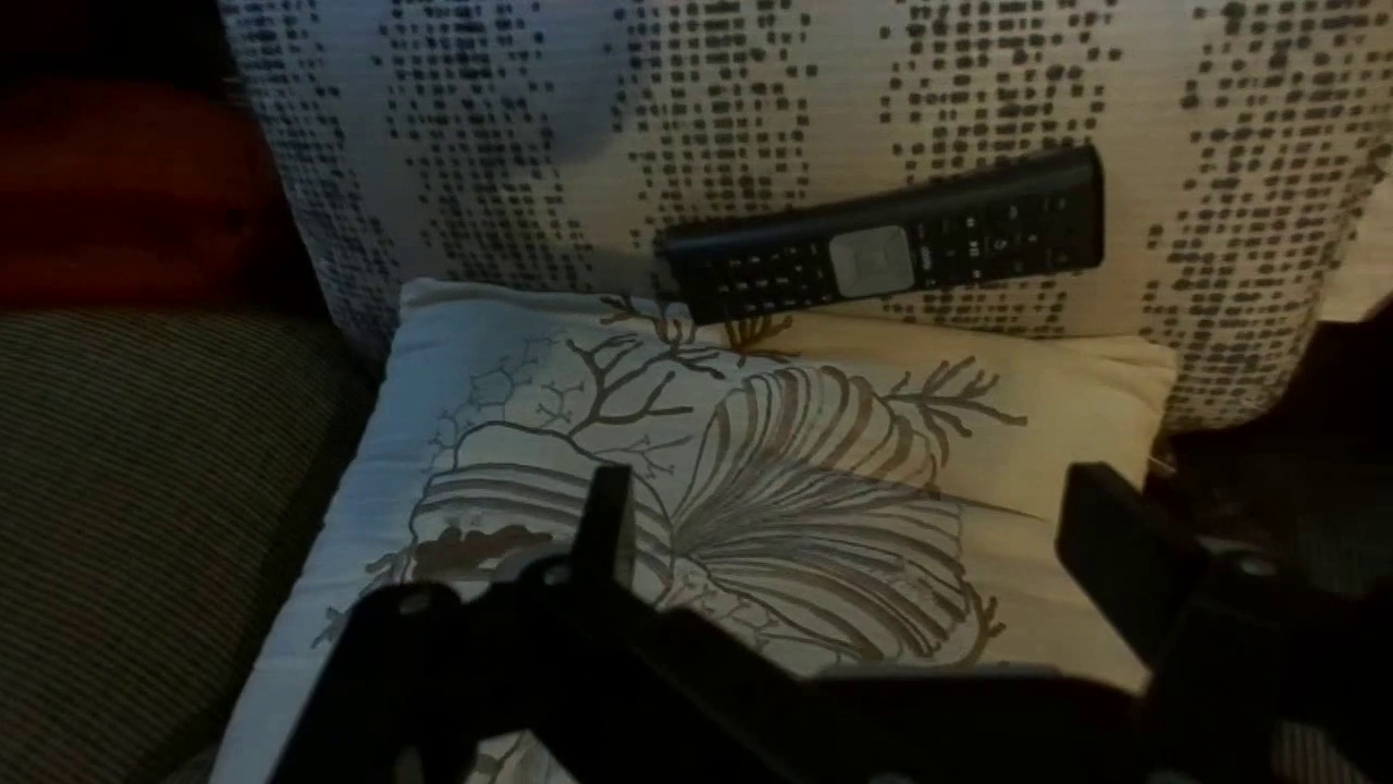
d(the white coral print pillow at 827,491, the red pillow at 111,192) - 51.9 centimetres.
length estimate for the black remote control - 18.6 centimetres.
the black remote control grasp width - 4.4 centimetres.
